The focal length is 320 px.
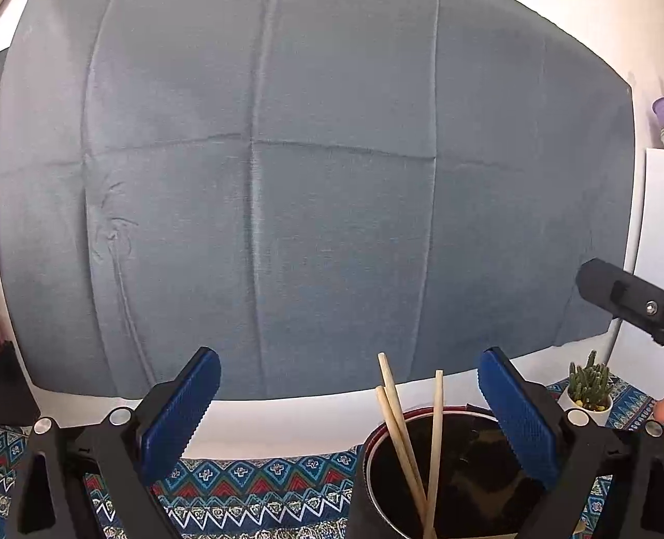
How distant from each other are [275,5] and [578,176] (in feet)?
1.762

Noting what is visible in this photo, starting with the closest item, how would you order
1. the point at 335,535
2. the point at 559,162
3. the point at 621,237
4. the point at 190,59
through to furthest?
1. the point at 335,535
2. the point at 190,59
3. the point at 559,162
4. the point at 621,237

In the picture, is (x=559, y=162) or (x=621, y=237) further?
(x=621, y=237)

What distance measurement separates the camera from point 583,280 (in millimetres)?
106

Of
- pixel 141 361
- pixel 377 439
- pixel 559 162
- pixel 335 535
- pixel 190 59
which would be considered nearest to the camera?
pixel 377 439

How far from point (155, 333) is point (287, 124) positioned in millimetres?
278

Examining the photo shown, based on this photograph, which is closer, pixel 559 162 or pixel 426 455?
pixel 426 455

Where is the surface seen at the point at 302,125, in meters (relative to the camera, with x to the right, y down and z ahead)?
(-0.031, -0.149, 0.305)

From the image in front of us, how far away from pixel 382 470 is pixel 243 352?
10.09 inches

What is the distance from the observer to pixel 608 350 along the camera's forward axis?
60.5 centimetres

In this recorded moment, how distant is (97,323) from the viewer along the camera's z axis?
30.9cm

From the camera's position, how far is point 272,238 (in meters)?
0.329

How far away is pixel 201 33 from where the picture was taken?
9.88 inches

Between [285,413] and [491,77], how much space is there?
535mm

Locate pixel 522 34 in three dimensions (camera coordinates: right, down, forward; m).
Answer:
(0.290, -0.363, 0.324)

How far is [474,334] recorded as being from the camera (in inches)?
17.18

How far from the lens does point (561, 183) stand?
0.408 meters

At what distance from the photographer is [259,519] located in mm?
217

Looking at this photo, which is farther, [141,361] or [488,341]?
[488,341]

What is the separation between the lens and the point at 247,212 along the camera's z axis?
31.6 cm

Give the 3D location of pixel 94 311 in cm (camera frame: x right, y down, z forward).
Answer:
(-28.7, 5.2, 30.4)

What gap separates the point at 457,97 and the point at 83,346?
0.573m

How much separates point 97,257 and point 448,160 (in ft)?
1.408
